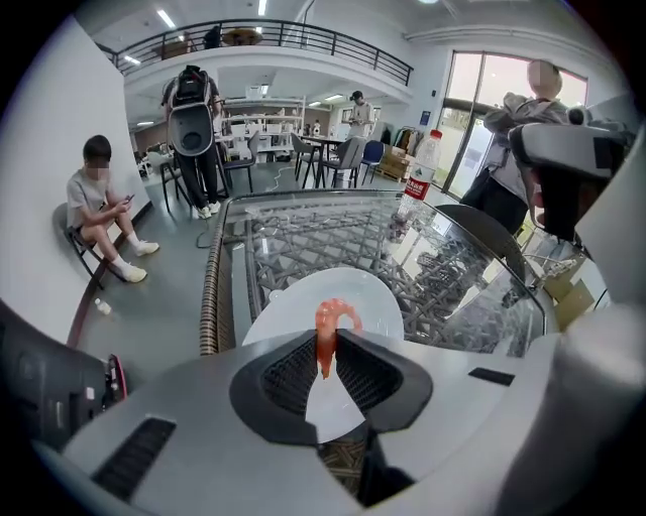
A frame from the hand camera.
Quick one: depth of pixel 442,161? Approximately 313.3 centimeters.
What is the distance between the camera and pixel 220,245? I'd estimate 20.2 centimeters.
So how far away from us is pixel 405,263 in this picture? Its depth is about 24.9 centimeters.
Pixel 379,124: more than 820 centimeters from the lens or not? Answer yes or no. no
